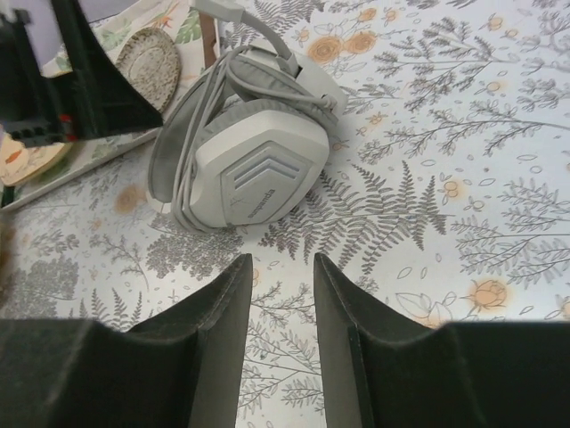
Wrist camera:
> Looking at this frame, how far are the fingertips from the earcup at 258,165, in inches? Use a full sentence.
The straight-line distance between the gripper tips and the earcup at 258,165 is 4.5 inches.
